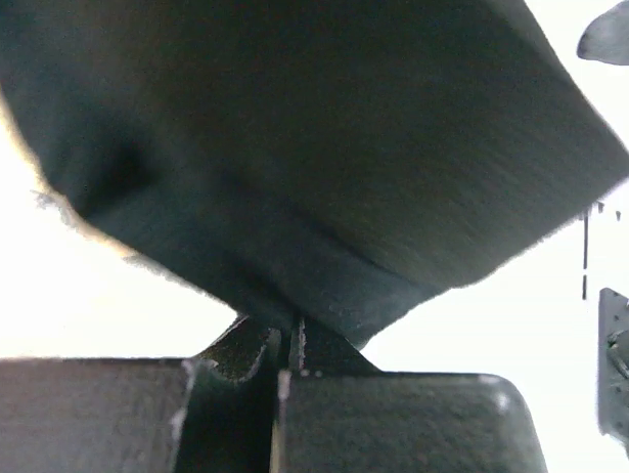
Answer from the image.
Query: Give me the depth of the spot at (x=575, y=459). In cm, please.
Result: I'd estimate 38.0 cm.
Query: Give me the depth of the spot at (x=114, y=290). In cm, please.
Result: I'd estimate 35.7 cm.
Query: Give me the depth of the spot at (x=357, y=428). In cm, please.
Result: I'd estimate 3.0 cm.
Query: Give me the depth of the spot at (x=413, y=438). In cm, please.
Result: I'd estimate 3.0 cm.
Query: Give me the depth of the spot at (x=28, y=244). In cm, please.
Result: I'd estimate 36.0 cm.
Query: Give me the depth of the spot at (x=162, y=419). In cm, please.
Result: I'd estimate 3.1 cm.
